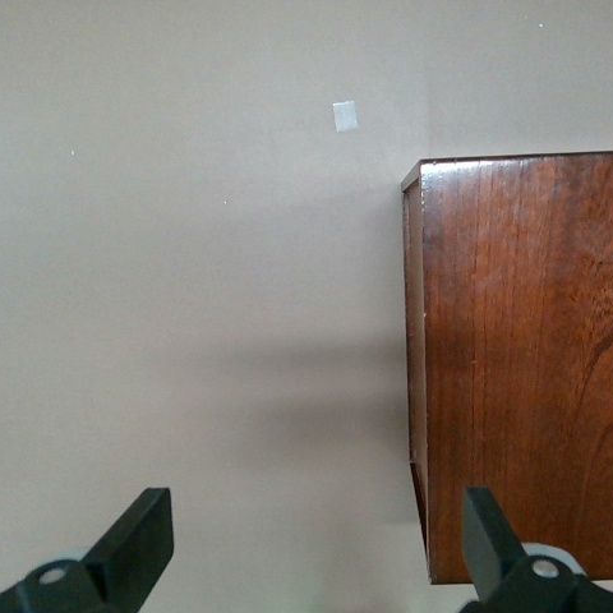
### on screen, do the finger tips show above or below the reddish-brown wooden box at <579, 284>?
Below

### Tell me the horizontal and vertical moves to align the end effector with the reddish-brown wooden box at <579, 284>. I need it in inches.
7.1 in to the right, 2.6 in up

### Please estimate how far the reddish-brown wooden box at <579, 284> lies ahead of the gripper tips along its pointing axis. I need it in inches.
Approx. 8.1 in

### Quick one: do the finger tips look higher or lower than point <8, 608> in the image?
Higher

